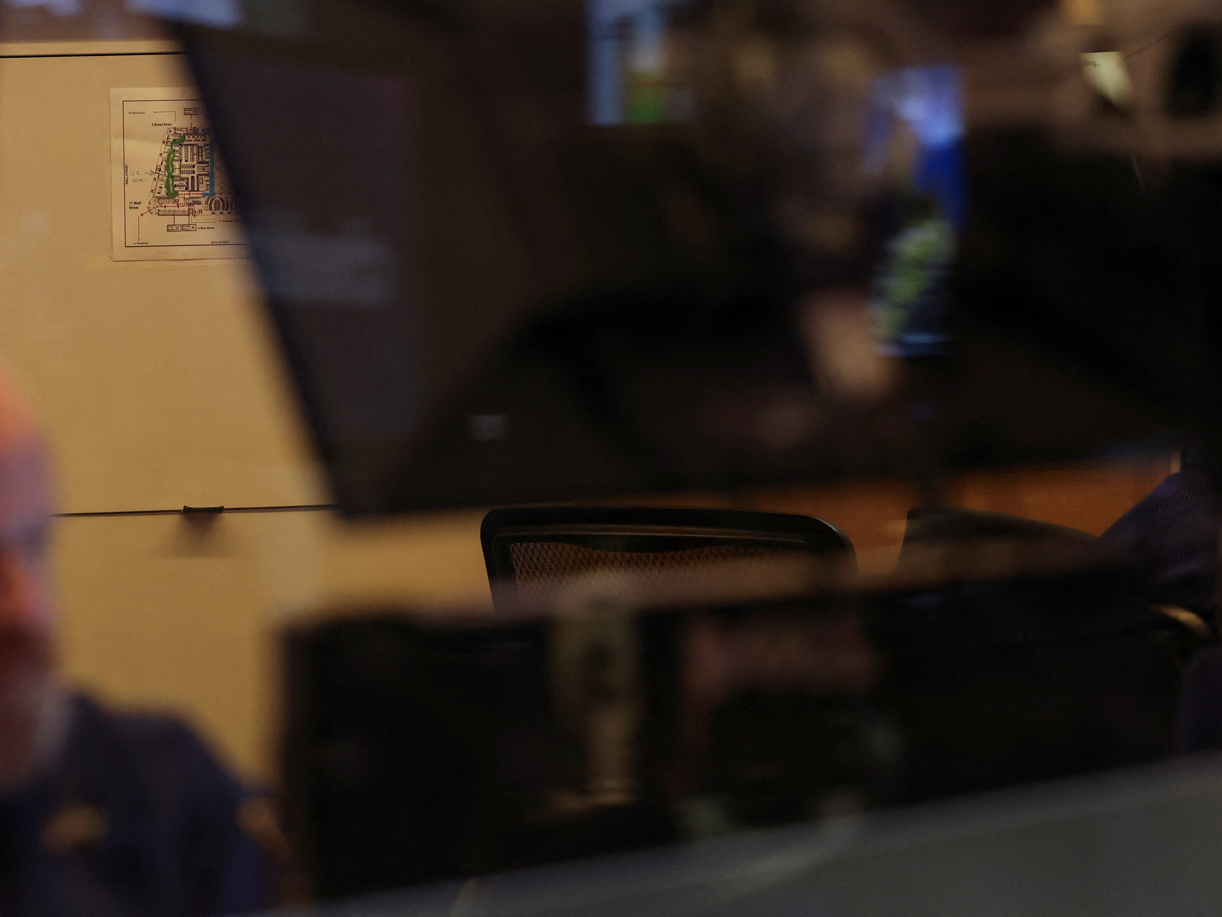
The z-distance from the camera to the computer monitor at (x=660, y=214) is 1.54 meters.
